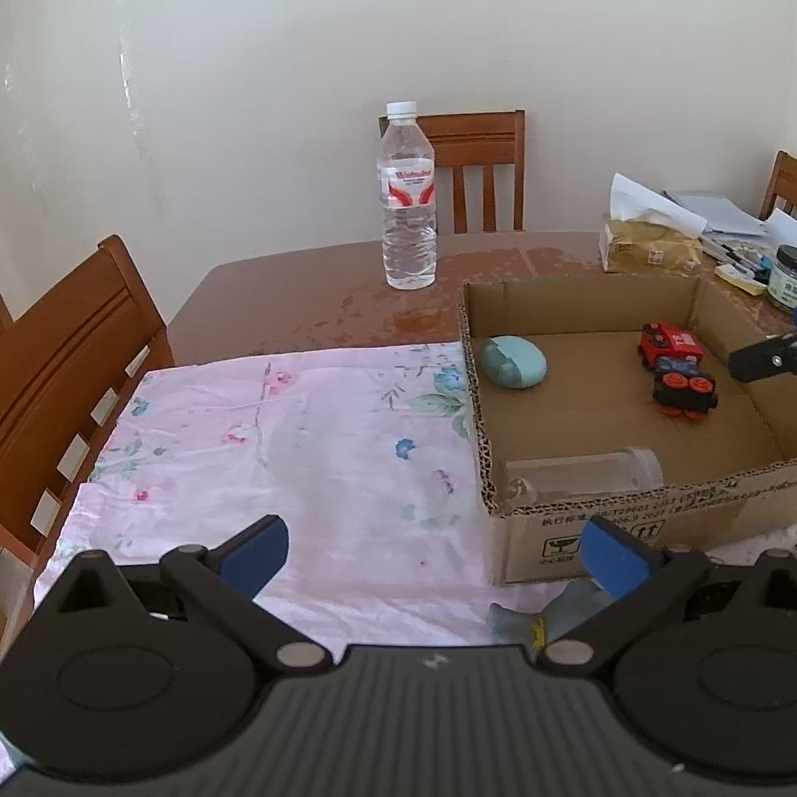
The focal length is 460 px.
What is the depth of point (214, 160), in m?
1.060
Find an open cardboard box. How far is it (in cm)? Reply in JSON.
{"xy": [667, 521], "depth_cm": 21.7}
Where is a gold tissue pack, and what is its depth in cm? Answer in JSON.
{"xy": [649, 248], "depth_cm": 50.1}
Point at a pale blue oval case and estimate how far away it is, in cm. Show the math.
Location: (512, 362)
Opposite edges: (481, 347), (543, 378)
Span in the image = √((543 - 481)² + (378 - 347)²) = 69 px
Real span ≈ 5.6 cm
Depth = focal length · real span / span in the image = 460 · 5.6 / 69 = 37.3 cm
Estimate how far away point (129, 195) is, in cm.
107.5
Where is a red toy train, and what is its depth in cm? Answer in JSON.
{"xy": [669, 345], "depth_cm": 35.2}
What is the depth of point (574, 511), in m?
0.201
